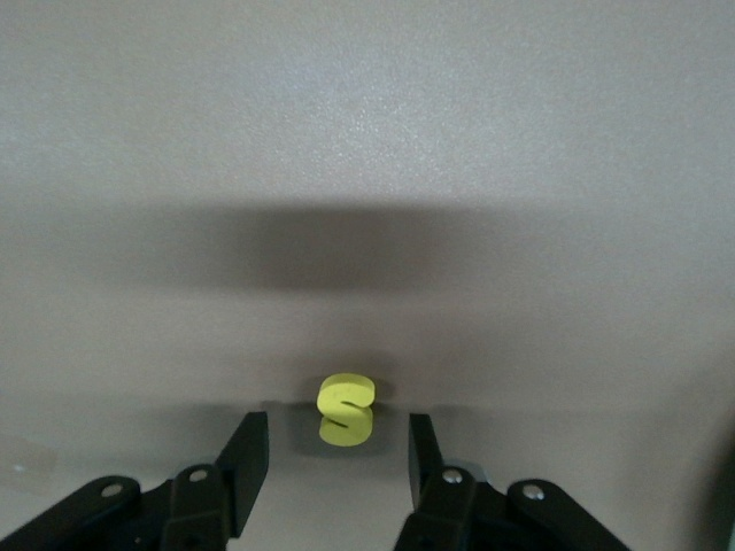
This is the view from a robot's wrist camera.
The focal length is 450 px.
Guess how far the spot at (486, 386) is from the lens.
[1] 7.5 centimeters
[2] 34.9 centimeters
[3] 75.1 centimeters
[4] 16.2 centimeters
[4]
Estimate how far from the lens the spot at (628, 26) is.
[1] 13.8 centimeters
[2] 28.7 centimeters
[1]
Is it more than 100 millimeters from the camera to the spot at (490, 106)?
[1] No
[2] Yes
[2]
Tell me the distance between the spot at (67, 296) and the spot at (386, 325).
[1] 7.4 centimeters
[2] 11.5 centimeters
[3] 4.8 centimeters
[2]
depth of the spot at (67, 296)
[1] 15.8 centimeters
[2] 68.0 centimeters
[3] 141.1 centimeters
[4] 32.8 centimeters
[1]
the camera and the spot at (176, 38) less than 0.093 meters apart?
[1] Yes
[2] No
[2]
